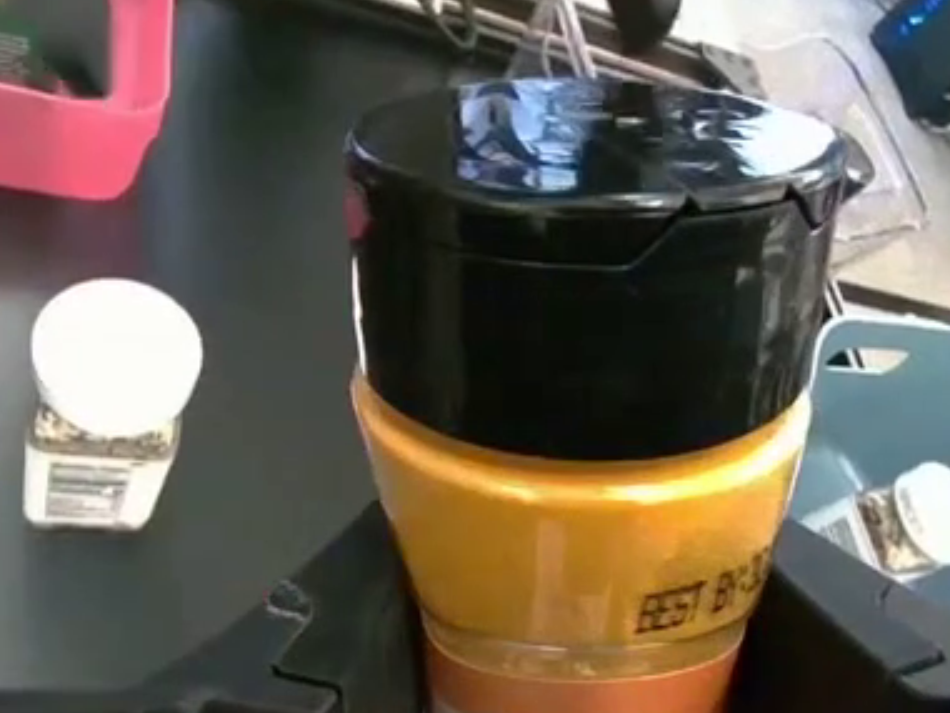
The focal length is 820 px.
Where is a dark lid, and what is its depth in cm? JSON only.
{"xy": [593, 213], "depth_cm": 5.5}
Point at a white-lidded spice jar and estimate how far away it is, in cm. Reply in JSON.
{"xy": [116, 341], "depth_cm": 23.1}
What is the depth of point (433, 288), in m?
0.061
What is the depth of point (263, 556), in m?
0.330
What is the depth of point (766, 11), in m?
2.920
